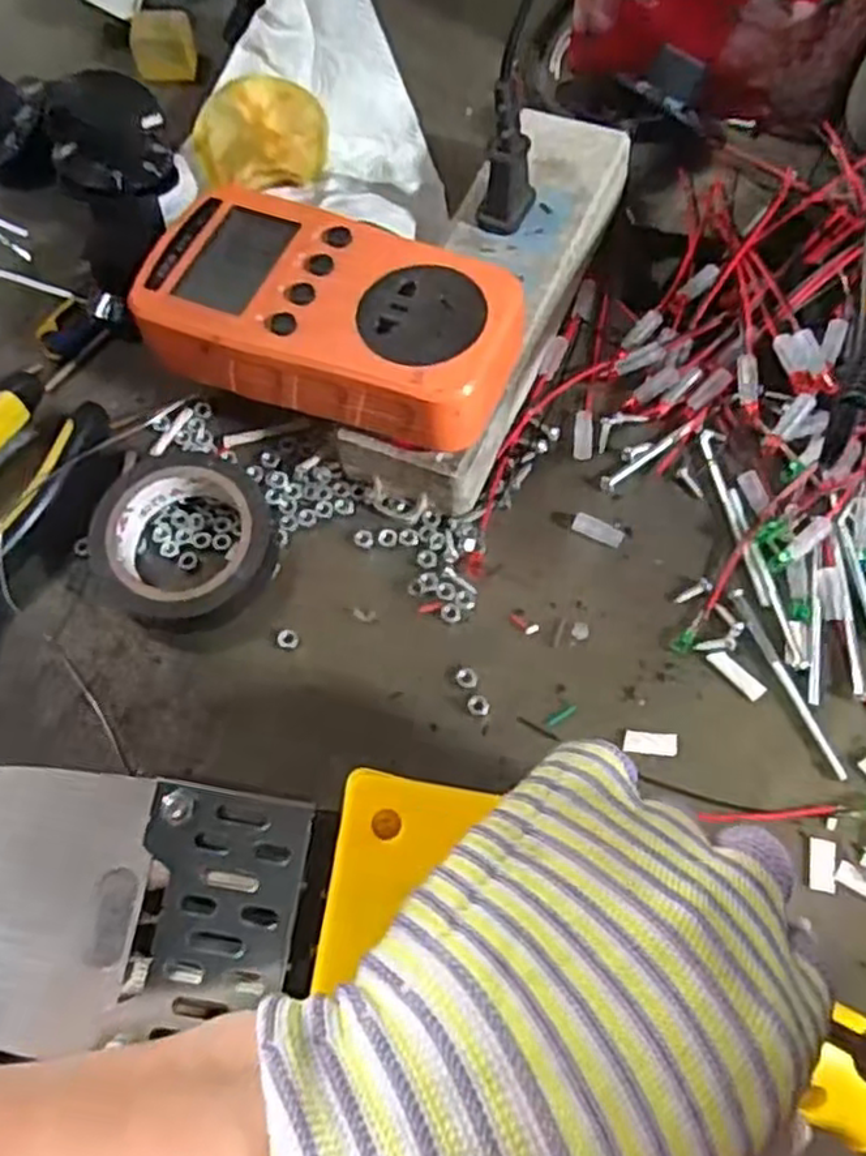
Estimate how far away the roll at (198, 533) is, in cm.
30.4
